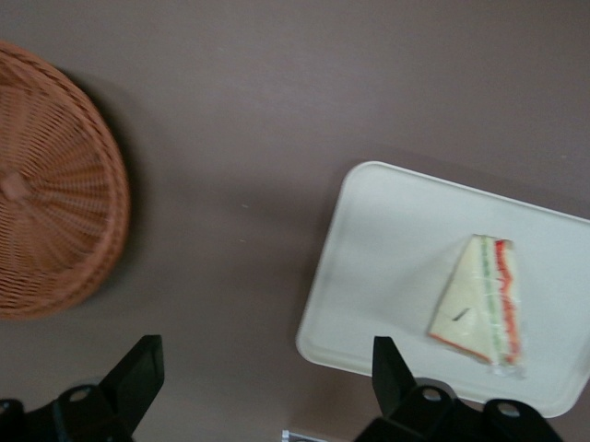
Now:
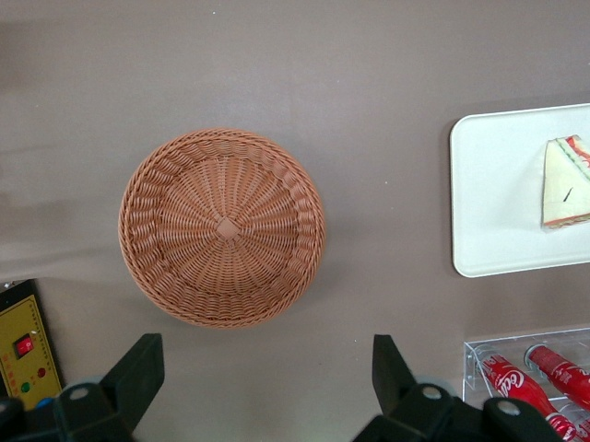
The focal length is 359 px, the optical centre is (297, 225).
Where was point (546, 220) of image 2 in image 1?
[431, 331]
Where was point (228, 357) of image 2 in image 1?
out of view
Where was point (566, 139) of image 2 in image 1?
[496, 241]
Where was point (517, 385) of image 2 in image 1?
out of view
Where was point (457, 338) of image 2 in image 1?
[278, 423]
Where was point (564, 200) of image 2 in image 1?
[455, 319]
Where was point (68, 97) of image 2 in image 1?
out of view
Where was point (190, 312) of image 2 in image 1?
out of view
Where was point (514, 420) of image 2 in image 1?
on the gripper
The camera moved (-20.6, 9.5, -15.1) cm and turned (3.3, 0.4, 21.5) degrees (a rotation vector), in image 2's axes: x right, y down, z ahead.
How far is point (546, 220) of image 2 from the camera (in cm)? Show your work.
Match in image 1: (431, 331)
Lens distortion: small
Corrected for the turn = (431, 331) rotated by (-3.3, -0.4, -21.5) degrees = (464, 296)
Disparity in x = 464 - 546 = -82 px
Pixels from centre = 464 - 297 = 167 px
Depth = (focal length · move right - pixels from centre · move ahead) / disparity = (359 · (-20.6) - 167 · (-15.1)) / (-82) = (-7395.4 - (-2521.7)) / (-82) = -4873.7 / (-82) = 59.4 cm
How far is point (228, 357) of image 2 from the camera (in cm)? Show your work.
Match in image 1: out of view, so can't triangulate
Estimated depth ≈ 60.8 cm
